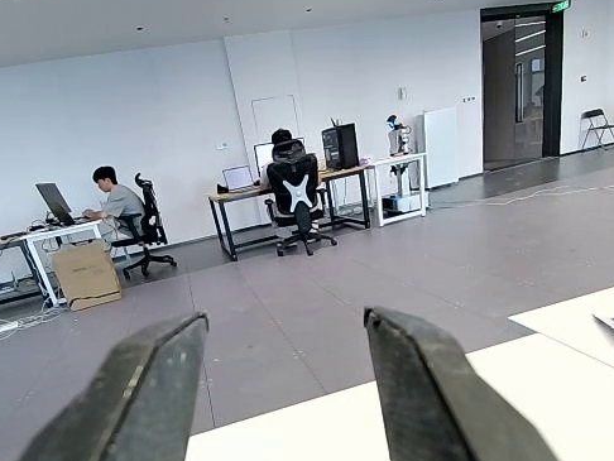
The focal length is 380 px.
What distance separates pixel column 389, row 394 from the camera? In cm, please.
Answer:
8.1
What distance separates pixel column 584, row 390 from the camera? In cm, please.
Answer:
34.3
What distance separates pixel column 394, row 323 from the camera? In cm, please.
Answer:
8.2
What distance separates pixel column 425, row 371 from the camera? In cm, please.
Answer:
6.6
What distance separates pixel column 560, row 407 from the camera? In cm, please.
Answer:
32.9
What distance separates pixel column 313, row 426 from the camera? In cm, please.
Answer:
34.0
